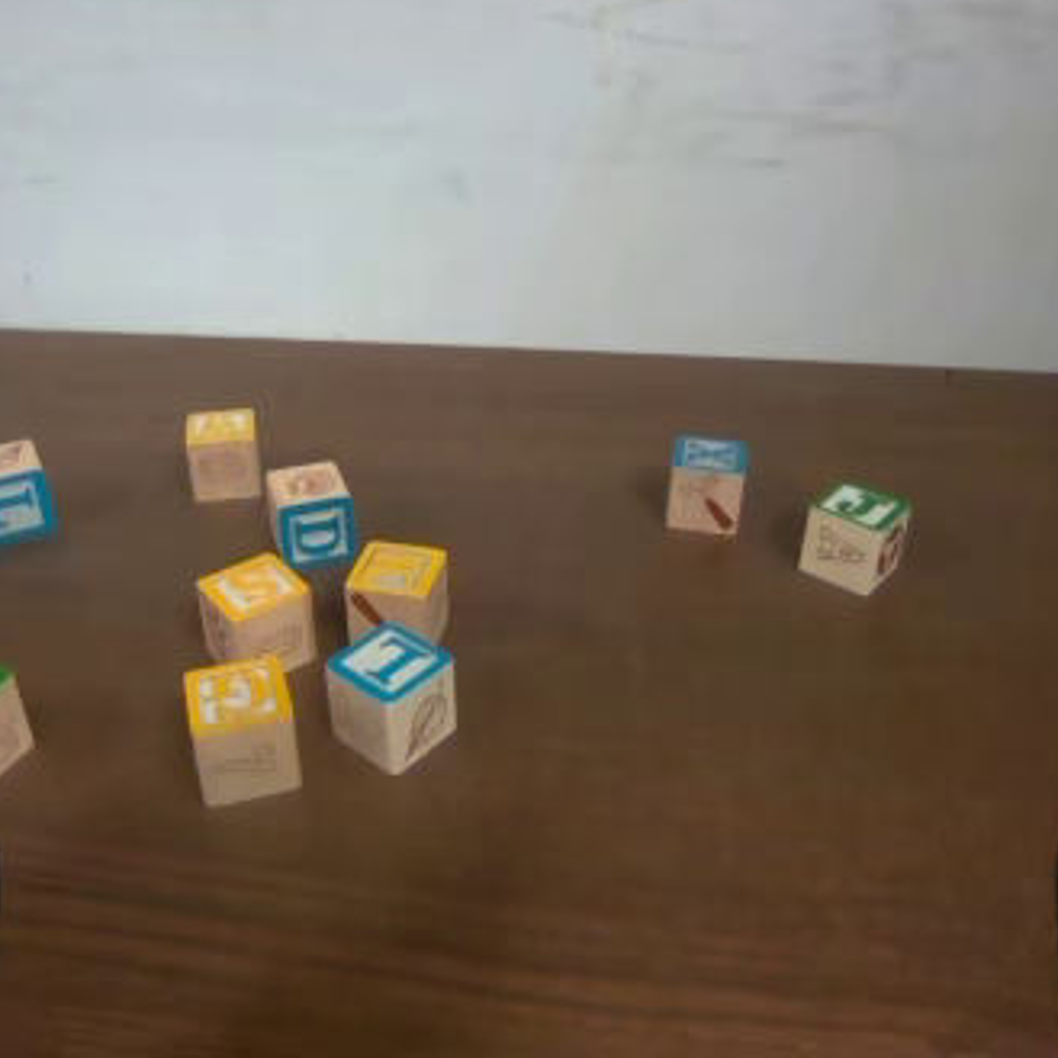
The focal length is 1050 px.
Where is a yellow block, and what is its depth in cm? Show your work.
Position in the image: (236, 693)
Opposite edges: (186, 704), (288, 686)
Size in the image = sqrt((288 - 186)^2 + (704 - 686)^2) = 104 px
Physical size ≈ 3.1 cm
Distance = focal length * physical size / size in the image = 1050 * 3.1 / 104 = 31.3 cm
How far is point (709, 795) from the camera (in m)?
0.326
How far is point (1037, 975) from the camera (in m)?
0.271
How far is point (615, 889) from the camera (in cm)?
29.6
